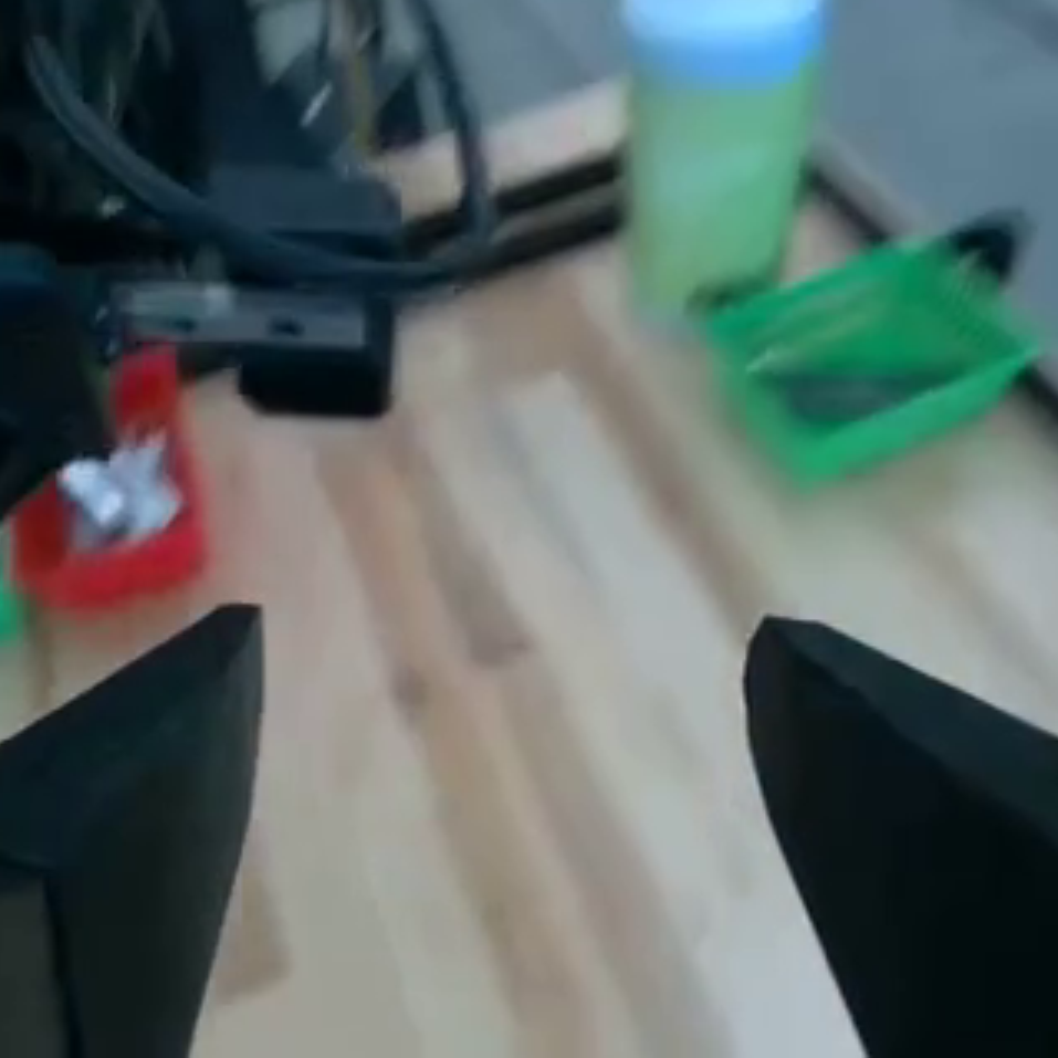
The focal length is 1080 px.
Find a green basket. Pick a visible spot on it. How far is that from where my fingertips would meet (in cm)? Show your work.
Where the fingertips would meet: pixel (508, 649), depth ≈ 10.9 cm
Green basket: pixel (877, 349), depth ≈ 65.8 cm
Forward = object depth - fingertip depth = 65.8 - 10.9 = 54.9 cm
Right of the fingertips ≈ 28.0 cm
Down from the fingertips ≈ -9.0 cm
Total distance = √(forward² + right² + down²) = √(54.9² + 28.0² + (-9.0)²) = 62.3 cm
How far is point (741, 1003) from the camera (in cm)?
44.9
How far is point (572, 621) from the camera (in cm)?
58.2
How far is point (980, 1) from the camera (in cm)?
242.5
